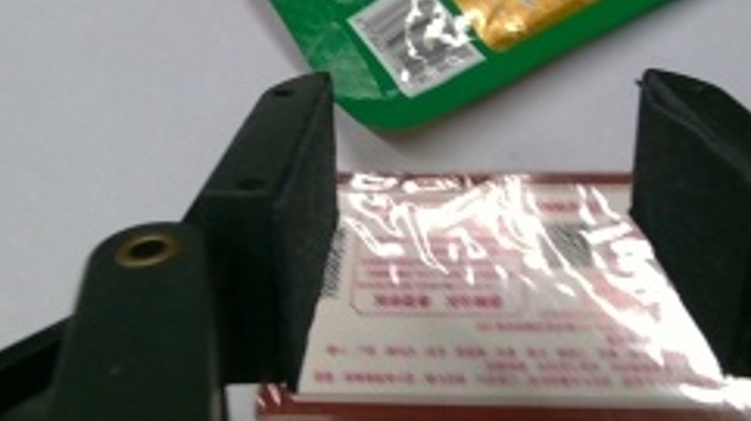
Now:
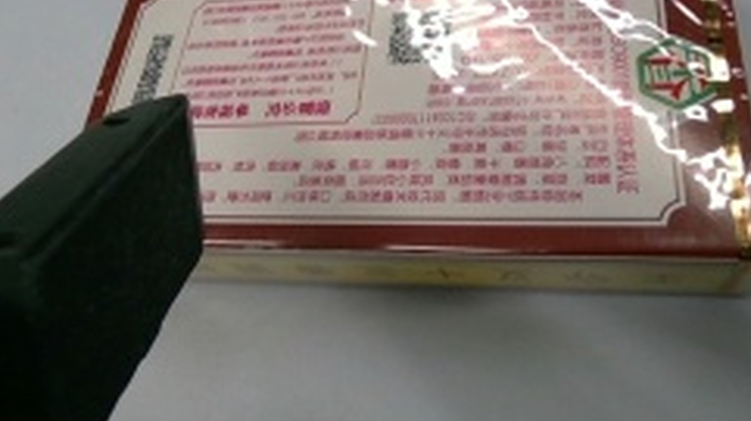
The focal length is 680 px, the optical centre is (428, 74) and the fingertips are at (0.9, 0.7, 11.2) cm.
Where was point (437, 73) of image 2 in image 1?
[587, 276]
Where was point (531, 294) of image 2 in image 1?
out of view
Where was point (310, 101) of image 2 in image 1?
[483, 295]
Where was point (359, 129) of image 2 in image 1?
[530, 322]
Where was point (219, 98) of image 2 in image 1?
[401, 289]
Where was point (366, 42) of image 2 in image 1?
[522, 246]
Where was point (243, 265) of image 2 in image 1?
out of view
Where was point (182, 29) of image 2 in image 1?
[353, 223]
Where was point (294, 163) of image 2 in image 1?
[479, 350]
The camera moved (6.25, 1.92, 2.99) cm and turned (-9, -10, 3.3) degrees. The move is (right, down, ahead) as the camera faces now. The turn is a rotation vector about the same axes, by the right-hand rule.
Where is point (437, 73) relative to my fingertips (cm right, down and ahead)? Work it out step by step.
Same point in image 1: (587, 276)
Lens distortion: small
Corrected for the turn = (587, 276) rotated by (9, 10, -3.3) degrees = (720, 159)
Shift in x = 720 − 437 = 283 px
Pixels from centre = 720 − 428 = 292 px
Depth = (focal length × move right − pixels from centre × move ahead) ÷ shift = (680 × 6.25 − 292 × 2.99) ÷ 283 = (4250 − 873.08) ÷ 283 = 3376.92 ÷ 283 = 11.9 cm
Right of the camera = (x − centre x) × depth ÷ focal length = (437 − 428) × 11.9 ÷ 680 = 0.2 cm
Down from the camera = (y − centre y) × depth ÷ focal length = (73 − 74) × 11.9 ÷ 680 = 0.0 cm
From the fingertips = (right, down, depth) − fingertips = (0.2, 0.0, 11.9) − (0.9, 0.7, 11.2) = (-0.7, -0.7, 0.7) cm
If I closed now, would that point be between the fingertips? maybe
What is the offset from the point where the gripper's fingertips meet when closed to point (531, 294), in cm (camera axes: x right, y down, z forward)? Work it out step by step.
Same point in image 1: out of view, so can't triangulate
Depth by eye ≈ 12.3 cm
Right of the camera = (x − centre x) × depth ÷ focal length = (531 − 428) × 12.3 ÷ 680 = 1.9 cm
Down from the camera = (y − centre y) × depth ÷ focal length = (294 − 74) × 12.3 ÷ 680 = 4.0 cm
From the fingertips = (right, down, depth) − fingertips = (1.9, 4.0, 12.3) − (0.9, 0.7, 11.2) = (1.0, 3.3, 1.1) cm
If I closed now, would that point be between the fingertips? no
